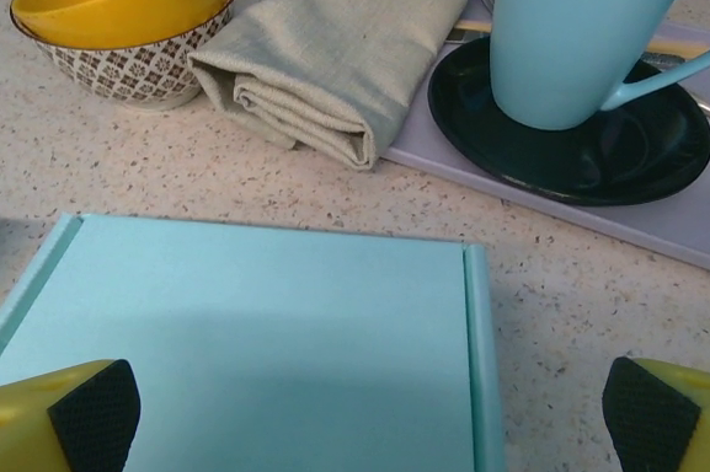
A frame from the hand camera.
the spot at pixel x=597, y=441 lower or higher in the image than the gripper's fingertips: Lower.
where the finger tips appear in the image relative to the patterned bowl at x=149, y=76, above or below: Below.
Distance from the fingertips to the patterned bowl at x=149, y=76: 213 millimeters.
